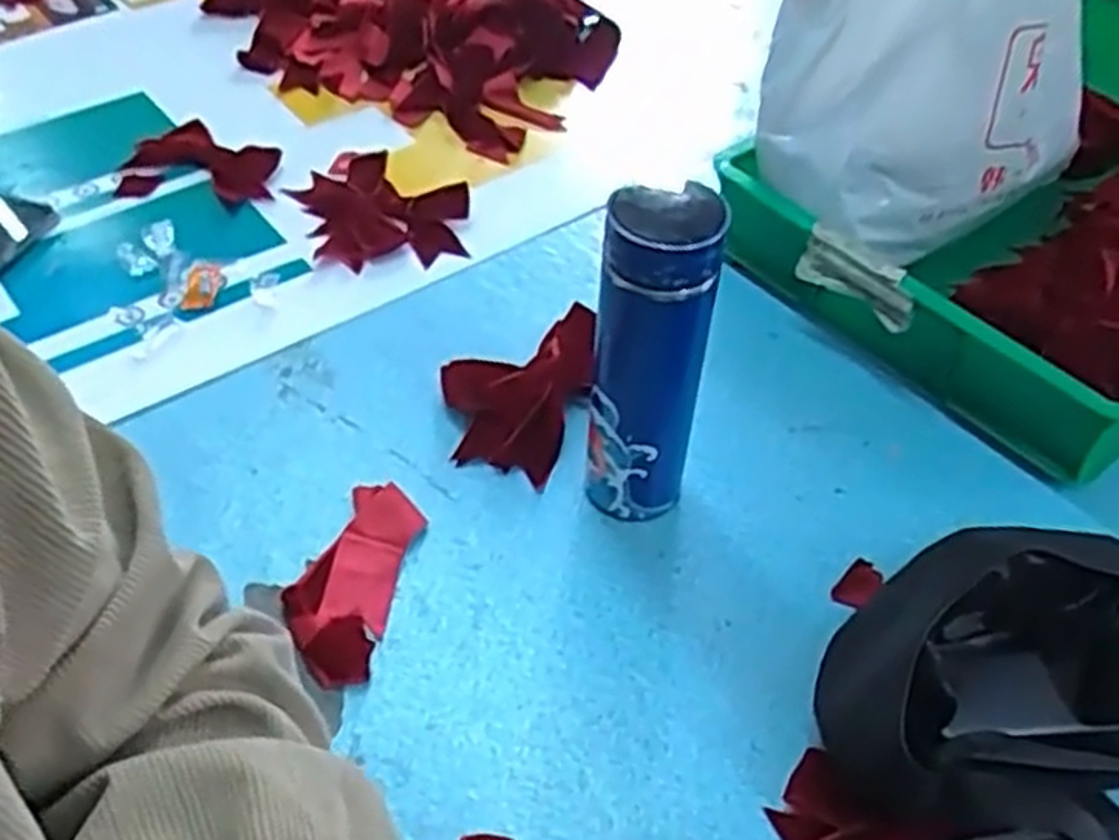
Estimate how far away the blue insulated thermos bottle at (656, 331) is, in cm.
61.0
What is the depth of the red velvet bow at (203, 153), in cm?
91.3
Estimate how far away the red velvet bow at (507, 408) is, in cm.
72.9
